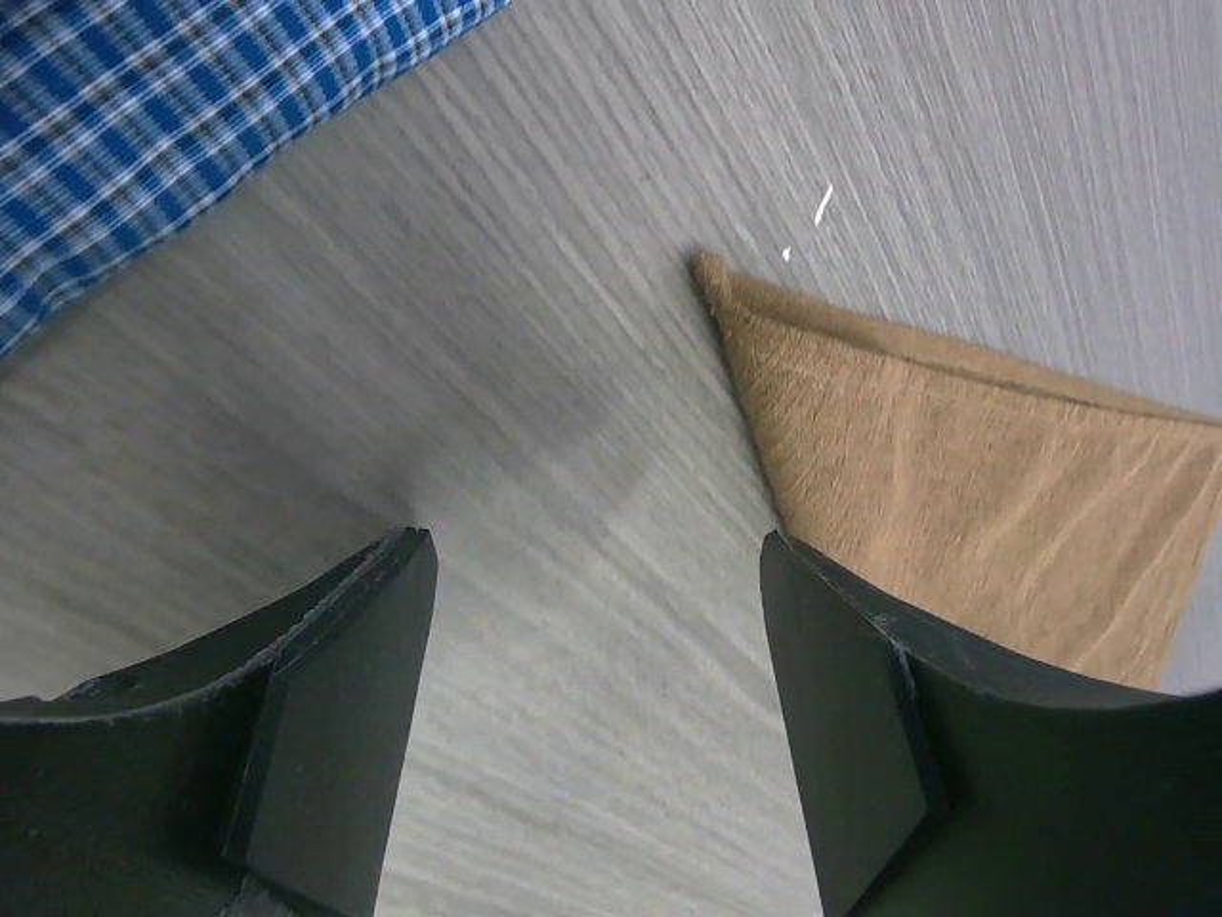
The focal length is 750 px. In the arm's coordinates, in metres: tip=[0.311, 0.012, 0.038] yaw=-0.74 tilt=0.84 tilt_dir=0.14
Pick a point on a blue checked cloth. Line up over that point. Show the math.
Blue checked cloth: pixel (142, 106)
Spot straight below the gripper: (528, 517)
Gap right in the picture ≈ -0.067 m
Gap up in the picture ≈ 0.076 m
Picture right, in the arm's axes = (cos(yaw), sin(yaw)) = (cos(-0.74), sin(-0.74)) = (0.738, -0.674)
Picture up, in the arm's axes = (-sin(yaw), cos(yaw)) = (0.674, 0.738)
Move = gap right × picture right + gap up × picture up = -0.067 × (0.738, -0.674) + 0.076 × (0.674, 0.738) = (0.002, 0.101) m
New position = tip + move = (0.311, 0.012) + (0.002, 0.101) = (0.313, 0.113) m
Distance to move = √(0.002² + 0.101²) = 0.101 m
Lined up already (within 0.02 m)? 0.101 ≥ 0.02, so no
